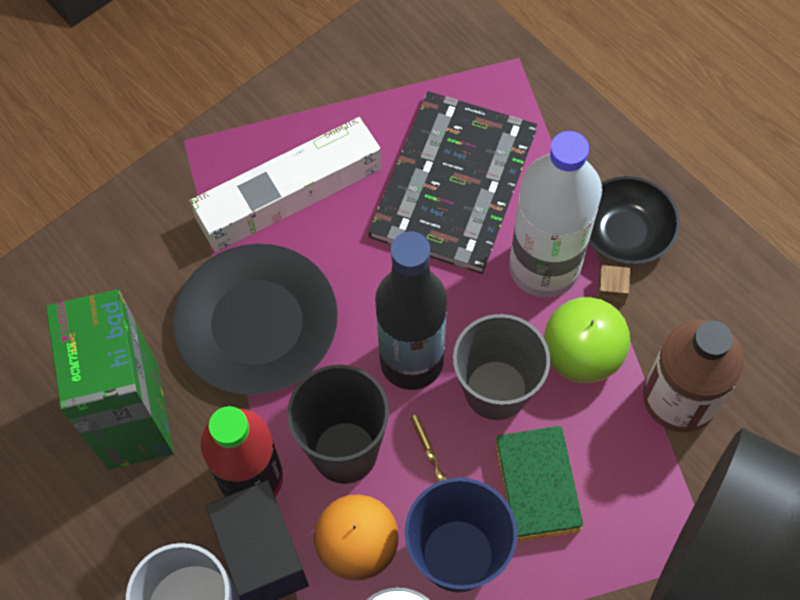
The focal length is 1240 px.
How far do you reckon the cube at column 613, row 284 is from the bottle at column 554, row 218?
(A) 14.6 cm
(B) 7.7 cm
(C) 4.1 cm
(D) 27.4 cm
(A)
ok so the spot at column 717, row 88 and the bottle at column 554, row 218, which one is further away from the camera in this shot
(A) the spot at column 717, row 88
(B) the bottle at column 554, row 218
(A)
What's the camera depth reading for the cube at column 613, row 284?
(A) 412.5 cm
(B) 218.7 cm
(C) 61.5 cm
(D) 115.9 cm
(D)
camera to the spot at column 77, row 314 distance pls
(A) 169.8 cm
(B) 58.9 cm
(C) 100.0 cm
(C)
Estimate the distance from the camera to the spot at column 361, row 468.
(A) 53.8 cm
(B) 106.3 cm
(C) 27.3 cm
(B)
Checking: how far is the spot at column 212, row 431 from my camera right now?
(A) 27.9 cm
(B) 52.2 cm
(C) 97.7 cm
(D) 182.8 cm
(C)
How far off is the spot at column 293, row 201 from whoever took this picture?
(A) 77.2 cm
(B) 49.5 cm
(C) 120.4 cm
(C)
